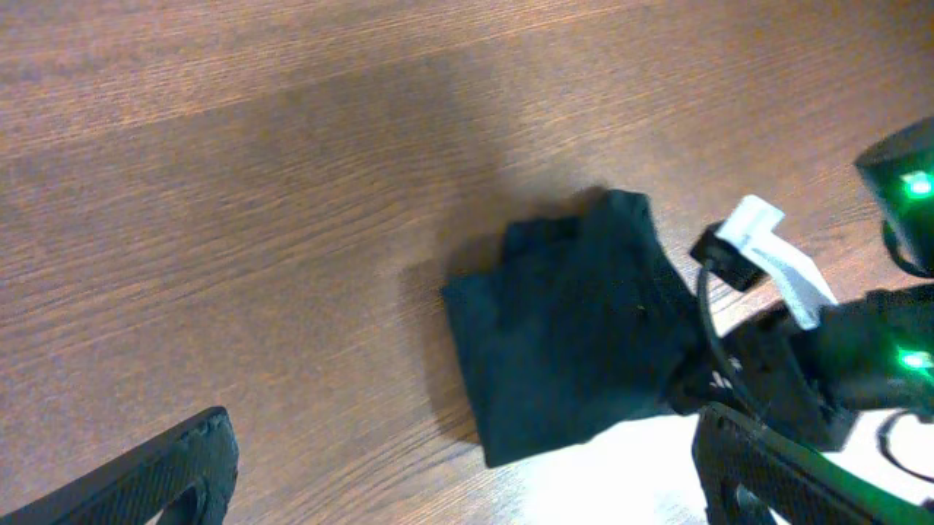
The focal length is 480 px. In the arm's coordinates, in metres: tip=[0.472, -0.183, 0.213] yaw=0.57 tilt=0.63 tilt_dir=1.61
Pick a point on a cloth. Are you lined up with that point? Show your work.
Cloth: pixel (575, 321)
Where the gripper would land if lowered straight down: (345, 339)
Gap right in the image ≈ 0.160 m
Gap up in the image ≈ 0.010 m
Image right, in the arm's axes = (cos(yaw), sin(yaw)) = (cos(0.57), sin(0.57)) = (0.842, 0.540)
Image up, in the arm's axes = (-sin(yaw), cos(yaw)) = (-0.540, 0.842)
Move = gap right × image right + gap up × image up = 0.160 × (0.842, 0.540) + 0.010 × (-0.540, 0.842) = (0.129, 0.095) m
Goal = tip + move = (0.472, -0.183) + (0.129, 0.095) = (0.601, -0.088) m
Length of the move = √(0.129² + 0.095²) = 0.160 m
Lined up (within 0.02 m)? 0.160 ≥ 0.02, so no
